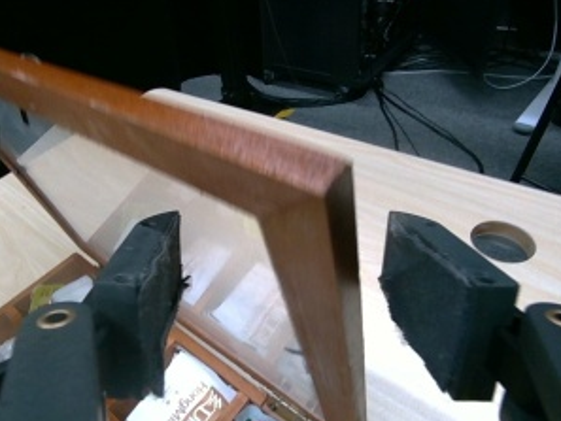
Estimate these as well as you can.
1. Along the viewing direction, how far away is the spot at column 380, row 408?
around 27.5 cm
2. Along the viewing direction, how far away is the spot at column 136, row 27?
around 132.0 cm
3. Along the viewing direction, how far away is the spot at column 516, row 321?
around 7.1 cm
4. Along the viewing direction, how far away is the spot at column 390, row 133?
around 157.9 cm
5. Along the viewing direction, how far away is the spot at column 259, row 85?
around 189.7 cm
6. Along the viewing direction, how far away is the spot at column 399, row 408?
around 27.4 cm
